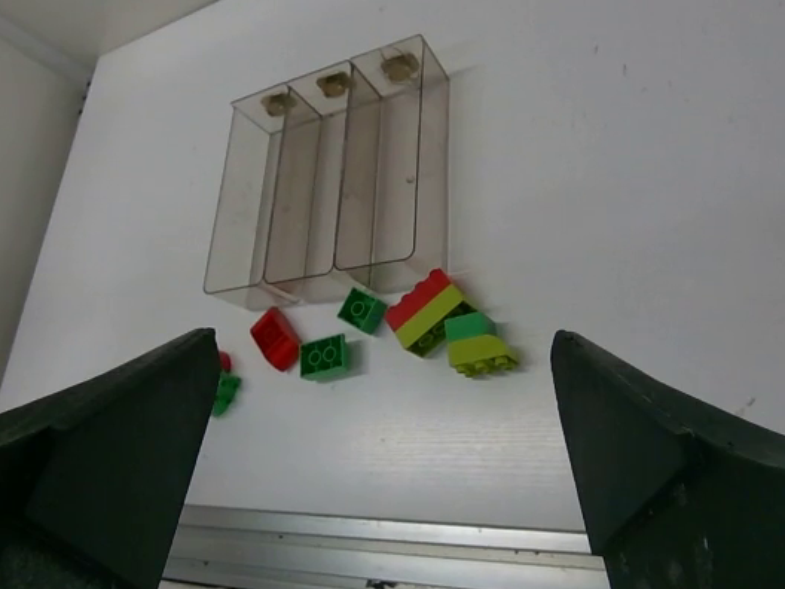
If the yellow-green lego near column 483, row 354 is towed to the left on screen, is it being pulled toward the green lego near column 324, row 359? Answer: yes
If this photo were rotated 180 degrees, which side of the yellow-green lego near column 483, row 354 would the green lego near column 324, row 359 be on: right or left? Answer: right
